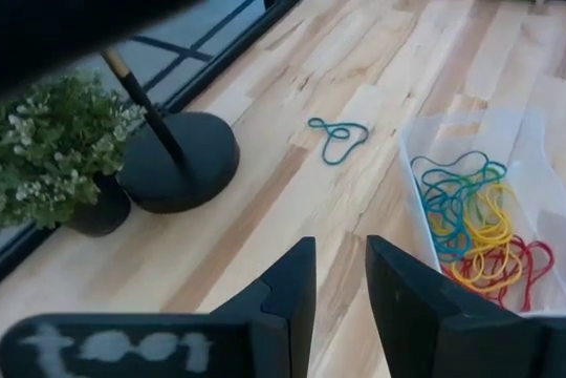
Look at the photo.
Give me the side offset to the small potted plant, measured from the fingertips. [centimeters] Answer in JSON. Count right as positive.

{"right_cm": -21}

What distance along the pointing axis separates the jaws from the small potted plant (centimeters)? Answer in JSON.

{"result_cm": 17}

